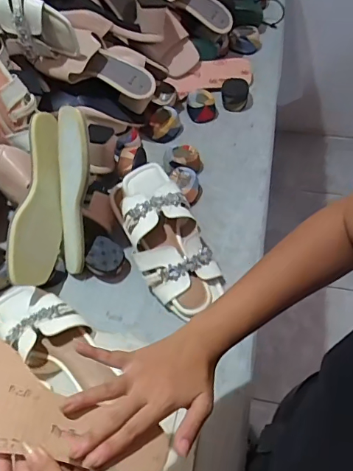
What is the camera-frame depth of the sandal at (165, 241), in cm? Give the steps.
Edges: (132, 170), (198, 312)
Actual size across the line of sight ≈ 22.7 cm
Size in pixels = √((198 - 132)² + (312 - 170)²) = 157 px
Focal length ≈ 430 px
Distance from the camera = focal length · actual size / size in pixels = 430 · 22.7 / 157 = 62.2 cm
